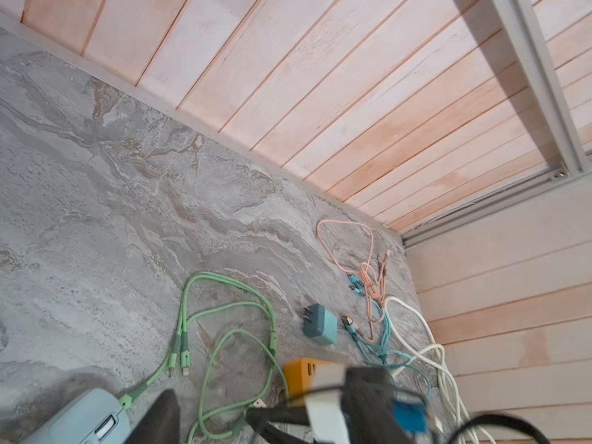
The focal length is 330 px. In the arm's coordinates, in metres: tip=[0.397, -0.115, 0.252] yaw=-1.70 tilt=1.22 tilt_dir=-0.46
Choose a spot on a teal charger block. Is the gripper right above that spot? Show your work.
Teal charger block: at (320, 325)
Going straight down, the gripper lands at: (61, 436)
Gap right in the image ≈ 0.284 m
Gap up in the image ≈ 0.131 m
Image right, in the arm's axes = (cos(yaw), sin(yaw)) = (cos(-1.70), sin(-1.70)) = (-0.129, -0.992)
Image up, in the arm's axes = (-sin(yaw), cos(yaw)) = (0.992, -0.129)
Move = gap right * image right + gap up * image up = 0.284 * (-0.129, -0.992) + 0.131 * (0.992, -0.129) = (0.093, -0.299) m
New position = tip + move = (0.397, -0.115) + (0.093, -0.299) = (0.490, -0.414) m
Length of the move = sqrt(0.093^2 + (-0.299)^2) = 0.313 m
Lined up (within 0.02 m)? 0.313 >= 0.02, so no
